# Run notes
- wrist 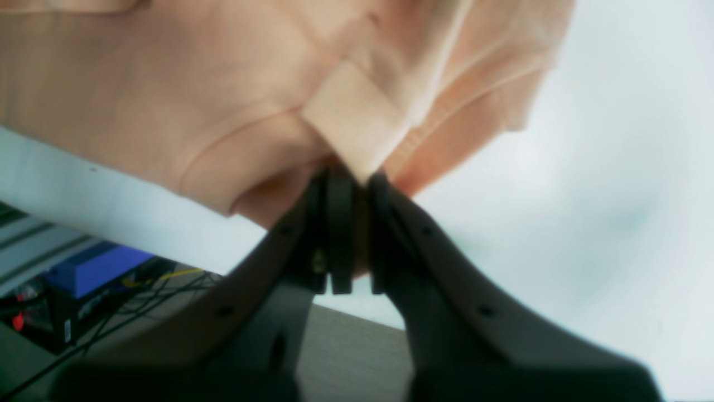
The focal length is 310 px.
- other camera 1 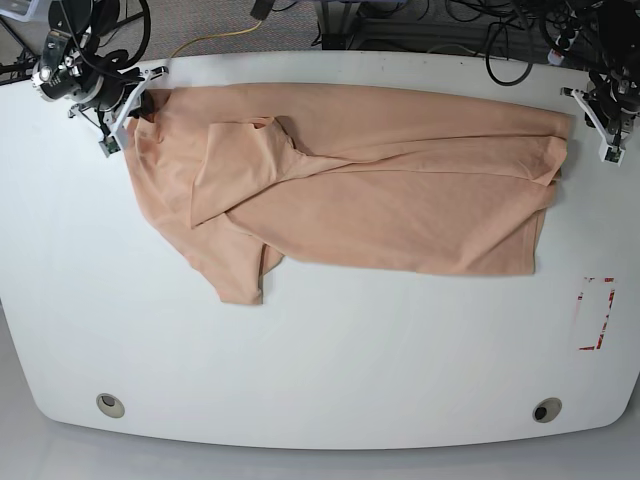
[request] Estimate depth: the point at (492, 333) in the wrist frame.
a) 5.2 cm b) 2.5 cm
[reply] a
